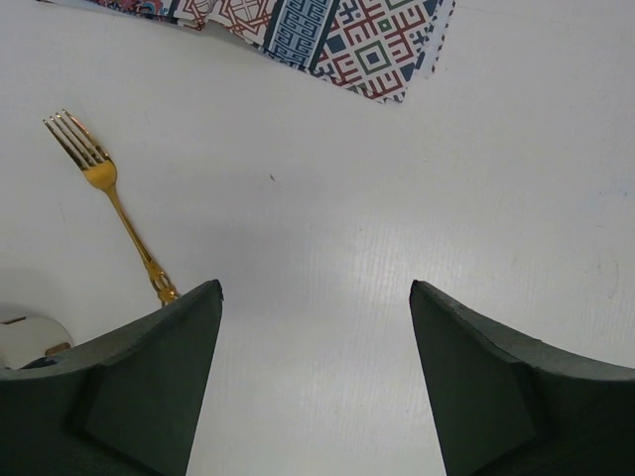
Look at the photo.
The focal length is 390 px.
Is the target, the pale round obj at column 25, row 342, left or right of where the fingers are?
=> Left
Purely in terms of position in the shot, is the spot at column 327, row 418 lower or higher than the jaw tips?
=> Lower
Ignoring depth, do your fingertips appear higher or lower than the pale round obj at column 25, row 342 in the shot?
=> Higher
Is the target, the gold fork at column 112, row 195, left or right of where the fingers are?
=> Left
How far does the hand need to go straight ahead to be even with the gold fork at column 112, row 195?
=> 16.2 centimeters
